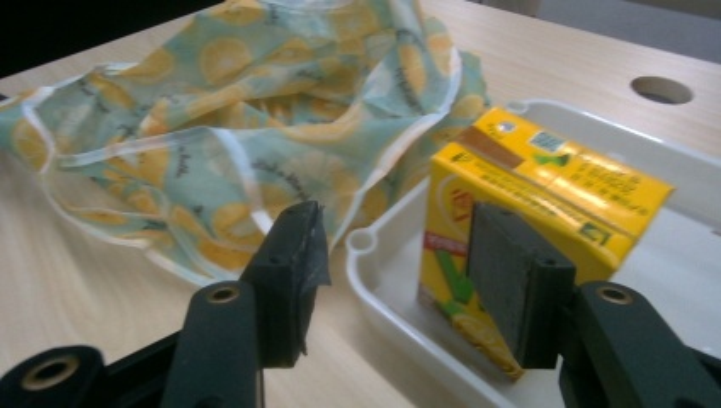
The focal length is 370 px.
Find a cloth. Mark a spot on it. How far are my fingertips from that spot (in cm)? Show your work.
Where the fingertips would meet: at (389, 225), depth ≈ 11.2 cm
Cloth: at (298, 101), depth ≈ 33.3 cm
Forward = object depth − fingertip depth = 33.3 − 11.2 = 22.1 cm
Right of the fingertips ≈ -6.4 cm
Down from the fingertips ≈ -9.9 cm
Total distance = √(forward² + right² + down²) = √(22.1² + (-6.4)² + (-9.9)²) = 25.0 cm
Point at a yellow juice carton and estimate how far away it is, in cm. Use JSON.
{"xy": [587, 199], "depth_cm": 11.1}
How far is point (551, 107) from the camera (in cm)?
26.9
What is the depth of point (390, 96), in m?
0.230
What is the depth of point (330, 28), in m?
0.293
